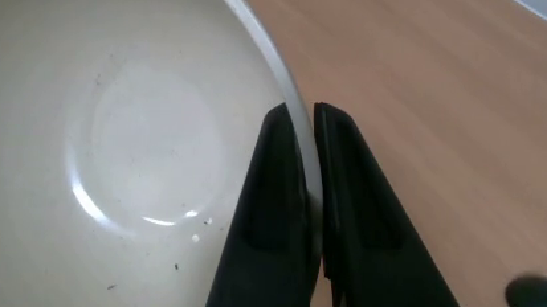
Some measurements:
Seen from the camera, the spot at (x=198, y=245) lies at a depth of 169 millimetres.
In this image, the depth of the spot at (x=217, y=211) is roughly 167 millimetres.
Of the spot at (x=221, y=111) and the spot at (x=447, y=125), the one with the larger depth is the spot at (x=447, y=125).
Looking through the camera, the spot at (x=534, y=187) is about 400 millimetres away.
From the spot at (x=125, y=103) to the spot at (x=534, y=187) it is 382 millimetres.
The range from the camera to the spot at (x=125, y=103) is 167 millimetres.
